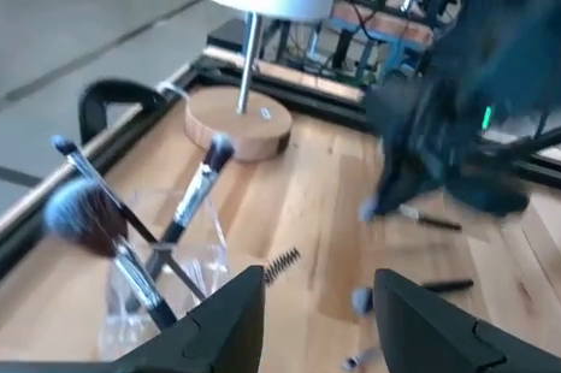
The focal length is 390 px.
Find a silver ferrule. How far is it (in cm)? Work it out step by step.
Pixel: (205, 179)
Opposite edges: (179, 224), (210, 168)
Size in pixels = √((210 − 179)² + (224 − 168)²) = 64 px
Real size ≈ 4.6 cm
Depth = focal length × real size / size in pixels = 390 × 4.6 / 64 = 28.0 cm
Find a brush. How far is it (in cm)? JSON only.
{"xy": [84, 218], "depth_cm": 19.8}
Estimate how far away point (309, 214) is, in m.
0.440
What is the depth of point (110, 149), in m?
0.419
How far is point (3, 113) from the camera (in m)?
1.853
